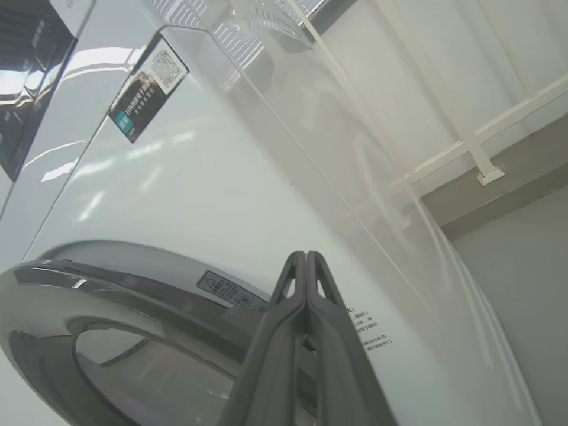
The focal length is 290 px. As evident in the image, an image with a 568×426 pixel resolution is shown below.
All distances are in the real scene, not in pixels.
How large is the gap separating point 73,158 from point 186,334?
0.140 m

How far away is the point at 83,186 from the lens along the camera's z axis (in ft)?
0.684

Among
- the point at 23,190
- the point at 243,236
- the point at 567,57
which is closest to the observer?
the point at 243,236

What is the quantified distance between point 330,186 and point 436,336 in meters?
0.140

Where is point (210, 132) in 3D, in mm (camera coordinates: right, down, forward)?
(-39, -43, 156)

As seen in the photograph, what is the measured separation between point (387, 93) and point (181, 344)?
0.900m

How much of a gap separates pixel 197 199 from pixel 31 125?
0.129m

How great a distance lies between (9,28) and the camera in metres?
0.174

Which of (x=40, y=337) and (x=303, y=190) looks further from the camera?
(x=40, y=337)

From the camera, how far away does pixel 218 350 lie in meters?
0.169

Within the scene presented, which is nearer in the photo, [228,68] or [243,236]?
[228,68]

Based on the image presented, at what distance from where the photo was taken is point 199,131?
158 mm

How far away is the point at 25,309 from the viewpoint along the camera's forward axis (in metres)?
0.236

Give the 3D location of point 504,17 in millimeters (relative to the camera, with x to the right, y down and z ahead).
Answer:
(563, -502, 696)

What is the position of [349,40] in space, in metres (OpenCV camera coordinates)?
(0.185, -0.488, 0.809)

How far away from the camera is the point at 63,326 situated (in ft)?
0.818

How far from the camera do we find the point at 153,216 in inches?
7.96

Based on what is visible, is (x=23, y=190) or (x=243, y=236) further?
(x=23, y=190)

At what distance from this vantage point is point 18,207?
245 millimetres

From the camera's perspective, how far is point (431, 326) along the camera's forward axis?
21.2 cm

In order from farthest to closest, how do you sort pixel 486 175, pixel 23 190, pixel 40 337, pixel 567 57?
pixel 486 175 → pixel 567 57 → pixel 40 337 → pixel 23 190

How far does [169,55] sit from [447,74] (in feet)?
2.890

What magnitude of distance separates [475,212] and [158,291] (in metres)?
0.967
